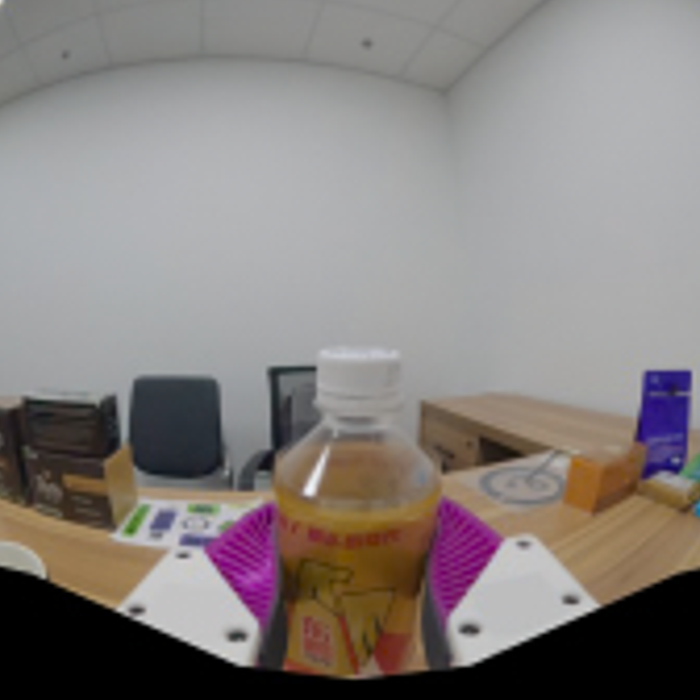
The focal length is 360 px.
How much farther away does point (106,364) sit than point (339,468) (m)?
1.27
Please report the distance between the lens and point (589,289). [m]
1.08
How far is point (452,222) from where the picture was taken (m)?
1.87
